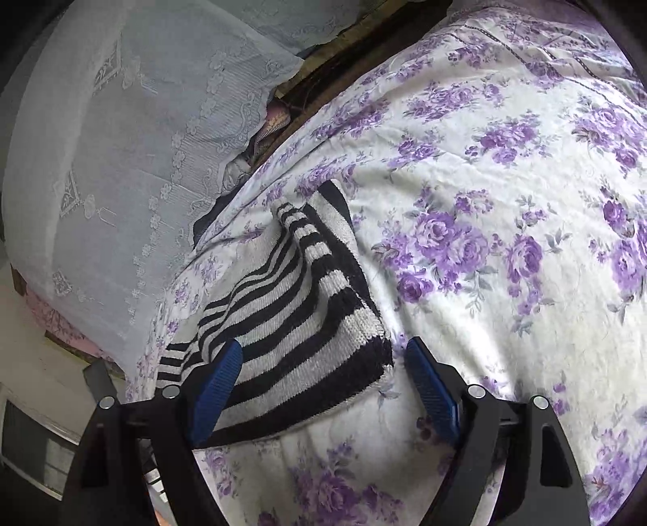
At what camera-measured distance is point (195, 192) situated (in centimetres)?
60.2

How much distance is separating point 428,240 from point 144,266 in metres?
0.904

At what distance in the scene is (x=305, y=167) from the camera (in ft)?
0.951

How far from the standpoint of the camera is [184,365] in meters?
0.287

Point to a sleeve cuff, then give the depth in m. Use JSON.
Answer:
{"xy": [293, 217], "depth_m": 0.195}

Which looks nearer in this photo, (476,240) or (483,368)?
(483,368)

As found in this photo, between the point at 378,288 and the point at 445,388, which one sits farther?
the point at 378,288

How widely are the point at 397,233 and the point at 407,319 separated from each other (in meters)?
0.056

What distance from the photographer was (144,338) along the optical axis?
2.700 feet

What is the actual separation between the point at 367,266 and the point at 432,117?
14.5 centimetres

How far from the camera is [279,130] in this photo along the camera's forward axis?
1.734ft

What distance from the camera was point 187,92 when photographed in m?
0.396

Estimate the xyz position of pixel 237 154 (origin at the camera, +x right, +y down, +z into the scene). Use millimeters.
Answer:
(-222, -296, 539)

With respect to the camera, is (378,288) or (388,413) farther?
(378,288)

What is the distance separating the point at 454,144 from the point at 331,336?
14.9cm

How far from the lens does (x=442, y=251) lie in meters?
0.115

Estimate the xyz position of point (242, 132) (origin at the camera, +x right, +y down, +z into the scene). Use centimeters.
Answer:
(-19.9, -33.5, 49.6)

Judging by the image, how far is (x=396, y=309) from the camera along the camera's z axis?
0.120m
